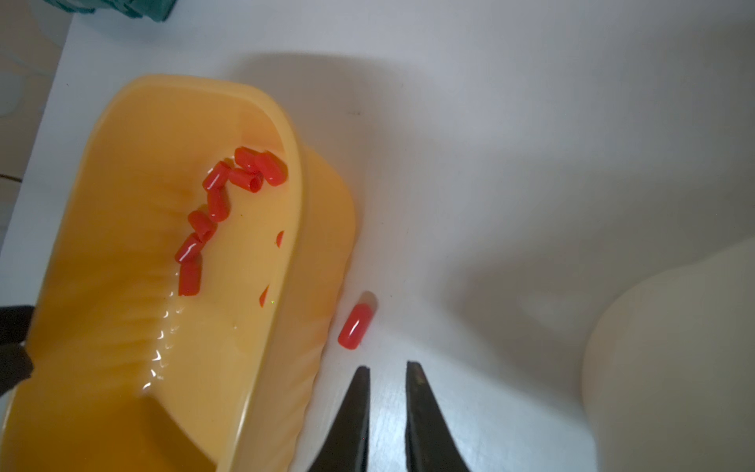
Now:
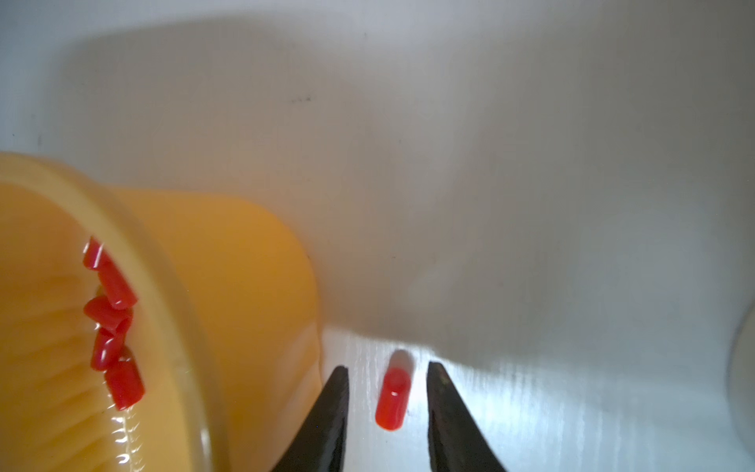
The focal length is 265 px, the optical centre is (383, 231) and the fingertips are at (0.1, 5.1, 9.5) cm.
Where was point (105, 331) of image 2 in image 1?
[196, 236]
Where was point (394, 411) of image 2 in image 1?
[354, 335]
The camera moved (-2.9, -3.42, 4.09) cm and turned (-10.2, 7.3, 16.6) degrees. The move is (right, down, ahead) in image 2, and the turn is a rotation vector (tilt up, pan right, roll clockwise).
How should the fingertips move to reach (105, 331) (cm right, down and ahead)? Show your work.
Match in image 1: (196, 236)
Lens distortion: small, but non-square pixels can throw off triangulation
Depth ≈ 13.4 cm
Right of the camera ≈ -14.2 cm
Down from the camera ≈ 4.8 cm
Offset = (right, down, depth) − fingertips = (-14.2, 4.8, 13.4) − (0.1, 5.1, 9.5) = (-14.3, -0.3, 3.9) cm
Between the fingers? no
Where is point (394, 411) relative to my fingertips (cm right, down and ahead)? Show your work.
Match in image 1: (354, 335)
Lens distortion: small
With the camera's turn undone = (354, 335) rotated by (10.2, -7.3, -16.6) degrees = (345, 294)
Parallax in y = 294 − 411 = -117 px
Pixels from centre = 294 − 231 = 63 px
Depth = (focal length × move down − pixels from centre × move ahead) / parallax = (265 × (-3.42) − 63 × 4.09) / (-117) = (-906.3 − 257.67) / (-117) = -1163.97 / (-117) = 9.9 cm
Right of the camera ≈ 0.4 cm
Down from the camera ≈ 6.3 cm
Offset = (right, down, depth) − fingertips = (0.4, 6.3, 9.9) − (0.1, 5.1, 9.5) = (0.3, 1.2, 0.4) cm
Between the fingers? maybe
